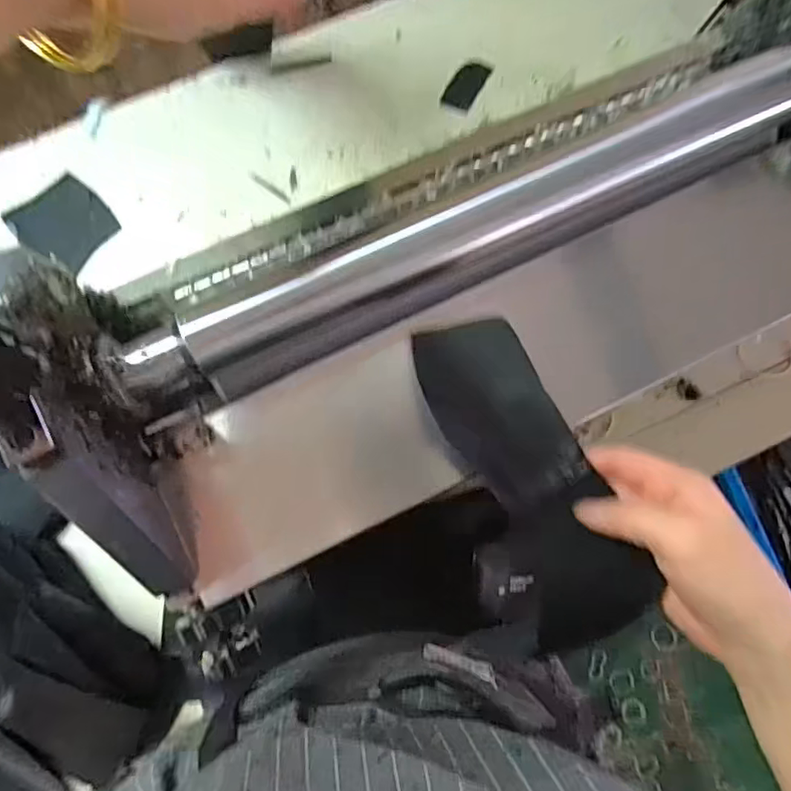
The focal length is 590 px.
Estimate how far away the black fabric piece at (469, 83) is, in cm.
56.8
